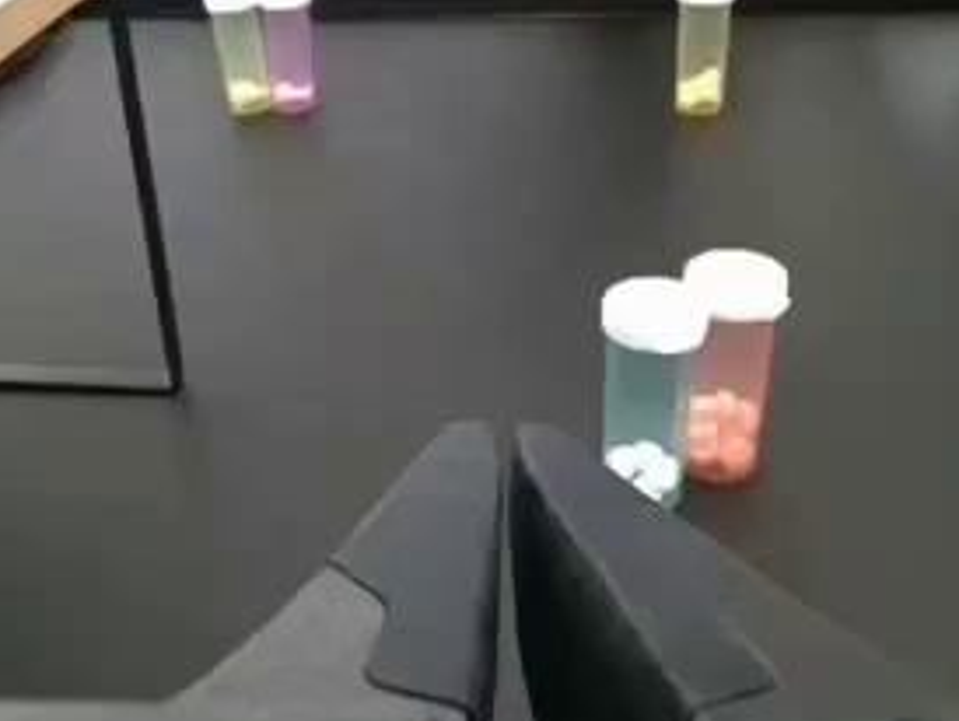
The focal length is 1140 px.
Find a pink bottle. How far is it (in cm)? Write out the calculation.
Location: (736, 278)
Edge pixels: (736, 249), (740, 480)
Apparent size = sqrt((740 - 736)^2 + (480 - 249)^2) = 231 px
Real size ≈ 6.7 cm
Depth = focal length * real size / apparent size = 1140 * 6.7 / 231 = 33.1 cm
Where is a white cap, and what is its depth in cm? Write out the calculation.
Location: (649, 313)
Edge pixels: (603, 316), (705, 316)
Apparent size = 705 - 603 = 102 px
Real size ≈ 2.6 cm
Depth = focal length * real size / apparent size = 1140 * 2.6 / 102 = 29.1 cm
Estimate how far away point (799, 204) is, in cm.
47.5
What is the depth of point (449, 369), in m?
0.388
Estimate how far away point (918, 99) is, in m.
0.561
